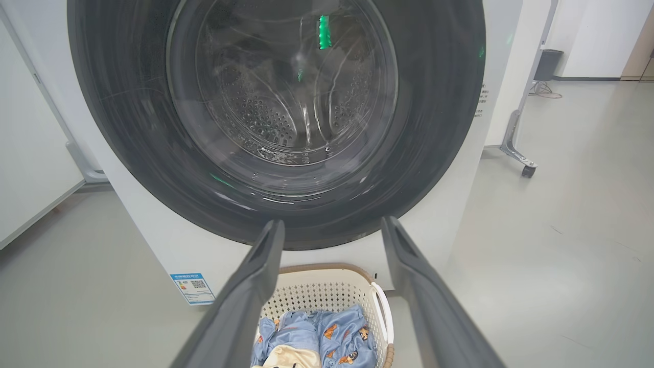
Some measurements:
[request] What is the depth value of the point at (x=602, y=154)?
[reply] 1190 mm.
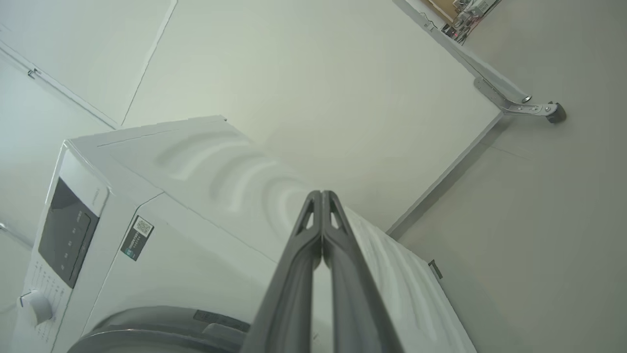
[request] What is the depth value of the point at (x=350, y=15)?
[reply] 742 mm.
